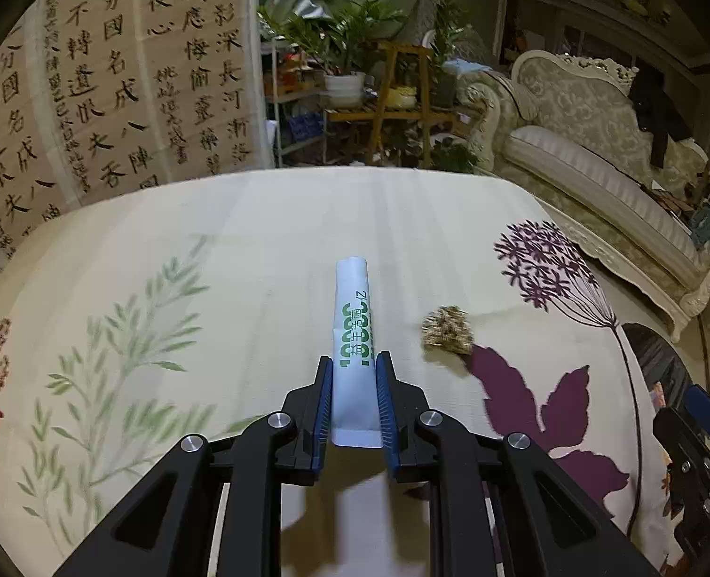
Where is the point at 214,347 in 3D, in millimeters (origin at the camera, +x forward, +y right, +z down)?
(143, -77, 32)

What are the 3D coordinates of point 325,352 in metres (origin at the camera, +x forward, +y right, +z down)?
(0.145, -0.015, 0.033)

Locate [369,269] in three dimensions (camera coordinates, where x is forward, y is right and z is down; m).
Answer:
(0.185, 0.010, -0.012)

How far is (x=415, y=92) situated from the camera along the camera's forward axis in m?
0.91

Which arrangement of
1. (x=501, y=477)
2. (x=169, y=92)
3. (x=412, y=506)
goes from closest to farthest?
(x=501, y=477)
(x=412, y=506)
(x=169, y=92)

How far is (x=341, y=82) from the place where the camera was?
0.84 meters

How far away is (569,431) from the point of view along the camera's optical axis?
0.11 m

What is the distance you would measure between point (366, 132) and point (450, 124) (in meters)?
1.63

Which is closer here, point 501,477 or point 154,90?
point 501,477

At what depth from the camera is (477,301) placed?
169 mm

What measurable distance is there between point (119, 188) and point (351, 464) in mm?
862

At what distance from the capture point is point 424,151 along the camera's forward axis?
1101 mm

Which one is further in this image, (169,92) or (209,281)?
(169,92)

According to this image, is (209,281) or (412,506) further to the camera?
(209,281)

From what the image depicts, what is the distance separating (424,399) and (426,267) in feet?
0.37

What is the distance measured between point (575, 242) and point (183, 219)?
1.59 m

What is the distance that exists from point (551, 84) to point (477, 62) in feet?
5.40

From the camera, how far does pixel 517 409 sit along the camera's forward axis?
0.12 metres

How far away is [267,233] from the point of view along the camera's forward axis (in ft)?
0.68

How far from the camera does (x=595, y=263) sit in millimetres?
1152

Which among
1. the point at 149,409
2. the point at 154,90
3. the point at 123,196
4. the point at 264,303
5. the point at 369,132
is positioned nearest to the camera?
the point at 149,409

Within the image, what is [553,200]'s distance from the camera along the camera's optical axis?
3.731ft

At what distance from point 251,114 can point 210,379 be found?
0.90 m
